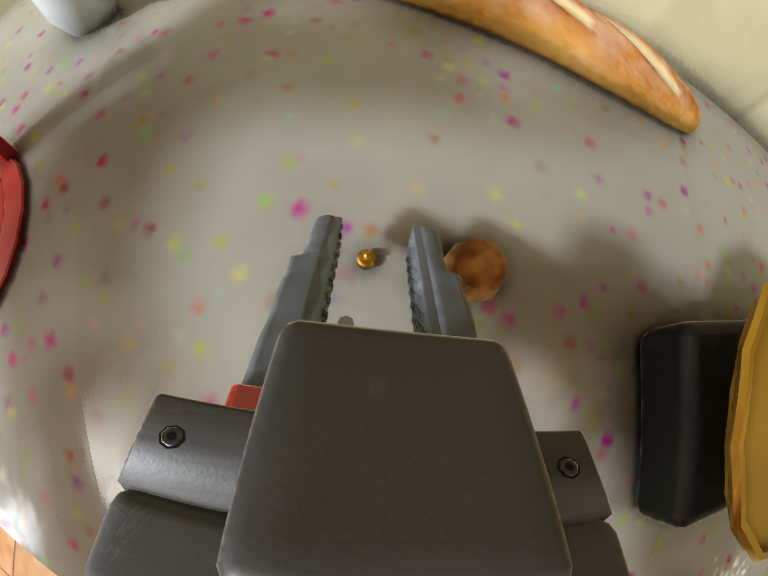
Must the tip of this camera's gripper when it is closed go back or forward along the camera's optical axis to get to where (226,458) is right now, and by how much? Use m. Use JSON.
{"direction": "back", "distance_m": 0.114}

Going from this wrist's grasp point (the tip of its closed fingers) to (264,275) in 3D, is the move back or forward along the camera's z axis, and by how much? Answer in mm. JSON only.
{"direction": "forward", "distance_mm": 29}

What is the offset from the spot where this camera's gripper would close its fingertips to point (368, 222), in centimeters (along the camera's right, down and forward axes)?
(-0.5, -1.4, 4.1)

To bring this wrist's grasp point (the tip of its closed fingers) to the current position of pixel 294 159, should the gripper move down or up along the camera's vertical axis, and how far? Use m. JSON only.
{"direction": "up", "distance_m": 0.052}

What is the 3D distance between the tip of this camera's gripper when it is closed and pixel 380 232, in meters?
0.042

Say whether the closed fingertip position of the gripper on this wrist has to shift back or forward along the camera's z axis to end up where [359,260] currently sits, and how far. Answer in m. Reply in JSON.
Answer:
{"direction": "forward", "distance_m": 0.028}

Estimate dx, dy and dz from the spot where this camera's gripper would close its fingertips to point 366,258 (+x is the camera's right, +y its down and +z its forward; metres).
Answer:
(-0.005, 0.007, 0.024)

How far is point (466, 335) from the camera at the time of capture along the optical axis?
0.105 meters

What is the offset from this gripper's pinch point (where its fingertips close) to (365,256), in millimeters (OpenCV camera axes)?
(-5, 6, 24)

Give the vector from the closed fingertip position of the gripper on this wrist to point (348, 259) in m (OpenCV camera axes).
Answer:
(-0.015, 0.006, 0.036)

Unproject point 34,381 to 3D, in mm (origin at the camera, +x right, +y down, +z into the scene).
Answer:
(-210, 56, 166)

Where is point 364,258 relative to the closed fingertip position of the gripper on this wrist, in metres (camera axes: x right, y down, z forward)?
(-0.006, 0.007, 0.024)

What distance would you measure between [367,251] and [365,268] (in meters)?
0.011

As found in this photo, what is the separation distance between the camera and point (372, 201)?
0.211 metres

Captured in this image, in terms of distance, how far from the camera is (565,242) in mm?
219

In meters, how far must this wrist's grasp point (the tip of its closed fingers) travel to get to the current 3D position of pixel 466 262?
0.043

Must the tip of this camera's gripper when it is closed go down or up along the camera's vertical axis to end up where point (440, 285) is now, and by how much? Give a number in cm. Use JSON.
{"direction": "down", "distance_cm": 2.0}

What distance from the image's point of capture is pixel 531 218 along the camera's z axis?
220 millimetres
